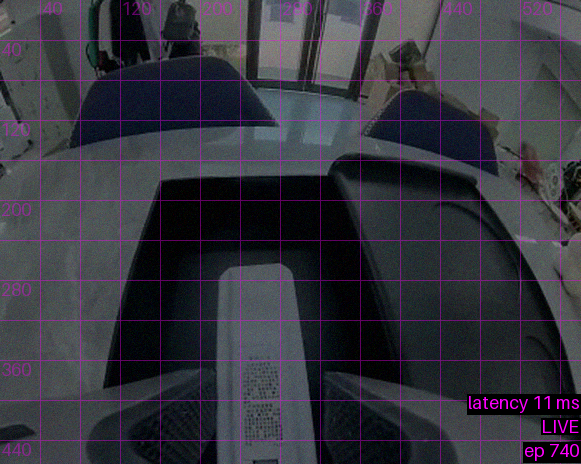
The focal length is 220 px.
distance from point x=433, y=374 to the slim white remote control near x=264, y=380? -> approx. 0.078 metres
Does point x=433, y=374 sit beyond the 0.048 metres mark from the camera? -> yes
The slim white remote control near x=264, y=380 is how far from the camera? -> approx. 0.091 metres
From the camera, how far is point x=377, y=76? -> approx. 2.677 metres
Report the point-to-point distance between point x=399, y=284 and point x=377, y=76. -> approx. 3.542 metres
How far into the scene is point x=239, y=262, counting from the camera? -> approx. 0.163 metres
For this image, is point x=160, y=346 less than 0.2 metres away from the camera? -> yes
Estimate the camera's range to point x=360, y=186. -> approx. 0.145 metres
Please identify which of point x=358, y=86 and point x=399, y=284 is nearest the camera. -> point x=399, y=284
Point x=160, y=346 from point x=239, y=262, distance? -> approx. 0.082 metres
